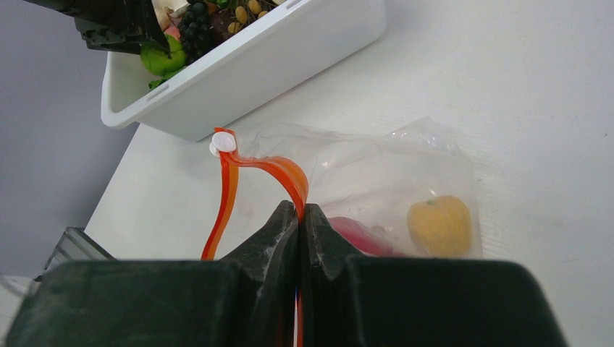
distance camera to the point at (449, 176):
34.4 cm.
the point at (449, 176) distance from the point at (367, 139):
10.8 cm.
real distance the point at (575, 167) to the point at (188, 124):
48.0 cm.
the point at (575, 167) depth (from camera):
29.6 cm.
closer to camera (the point at (251, 42) vs the point at (188, 124)):
The point at (251, 42).
the point at (515, 114) depth estimate:
33.4 cm.
